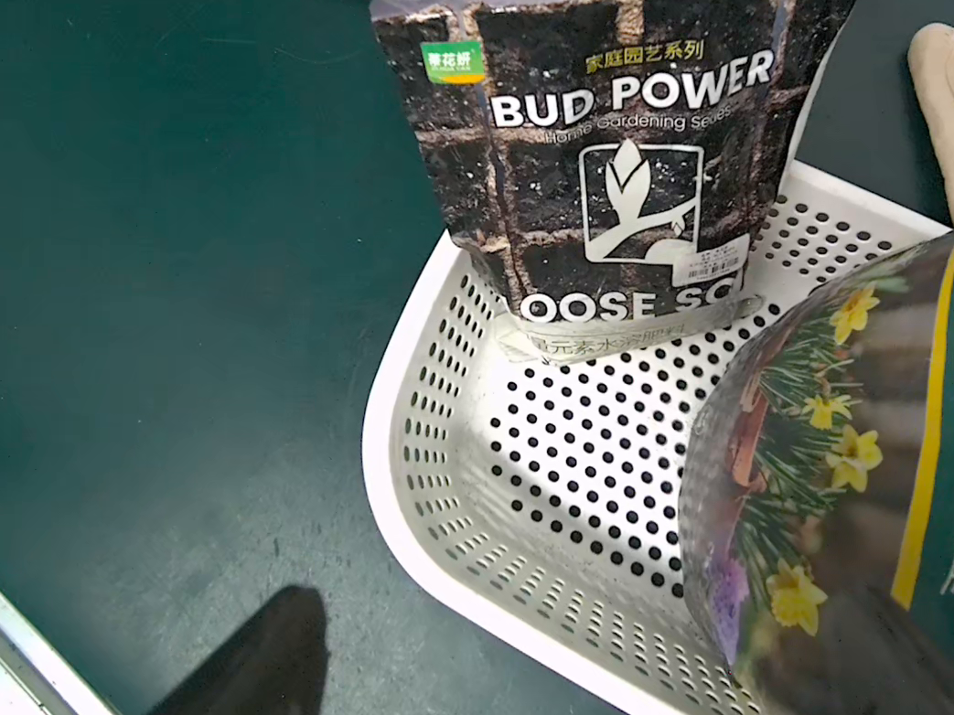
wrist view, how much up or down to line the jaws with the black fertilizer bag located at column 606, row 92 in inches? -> Up: 1.7 in.
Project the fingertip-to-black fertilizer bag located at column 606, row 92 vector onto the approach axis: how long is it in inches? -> Roughly 6.6 in.
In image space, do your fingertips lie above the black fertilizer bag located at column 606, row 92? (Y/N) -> N.
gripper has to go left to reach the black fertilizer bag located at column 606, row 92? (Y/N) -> N.
